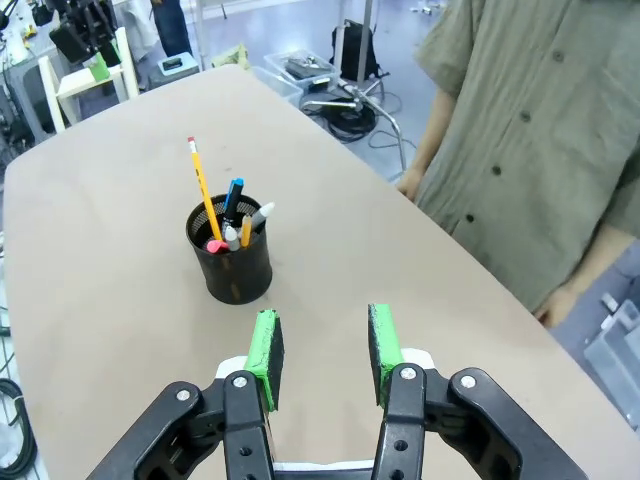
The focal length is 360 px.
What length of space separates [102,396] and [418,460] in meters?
0.384

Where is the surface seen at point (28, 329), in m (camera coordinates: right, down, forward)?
(-0.382, 0.105, 0.358)

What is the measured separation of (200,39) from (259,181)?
1602 mm

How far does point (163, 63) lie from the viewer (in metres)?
1.667

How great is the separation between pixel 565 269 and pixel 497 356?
265 mm

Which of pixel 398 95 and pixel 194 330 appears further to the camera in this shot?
pixel 398 95

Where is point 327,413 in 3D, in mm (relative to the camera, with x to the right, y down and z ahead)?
(7, 164, 339)

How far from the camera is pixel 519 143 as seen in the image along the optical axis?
450mm

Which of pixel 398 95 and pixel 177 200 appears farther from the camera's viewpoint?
pixel 398 95

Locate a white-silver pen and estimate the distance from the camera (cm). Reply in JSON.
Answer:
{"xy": [257, 219], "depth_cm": 34.4}

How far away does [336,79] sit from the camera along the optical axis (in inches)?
89.64

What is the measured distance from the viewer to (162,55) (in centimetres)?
264.1

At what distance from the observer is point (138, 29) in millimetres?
2299

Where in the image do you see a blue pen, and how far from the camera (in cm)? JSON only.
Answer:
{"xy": [232, 196], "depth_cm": 35.2}

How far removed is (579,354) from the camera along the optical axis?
51.35 inches

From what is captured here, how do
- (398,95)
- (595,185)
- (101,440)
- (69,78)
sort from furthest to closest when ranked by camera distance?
(398,95)
(69,78)
(595,185)
(101,440)

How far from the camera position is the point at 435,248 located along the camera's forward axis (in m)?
0.471

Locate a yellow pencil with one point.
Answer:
(202,186)

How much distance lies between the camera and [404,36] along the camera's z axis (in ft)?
10.456

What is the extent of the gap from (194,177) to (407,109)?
2078 millimetres
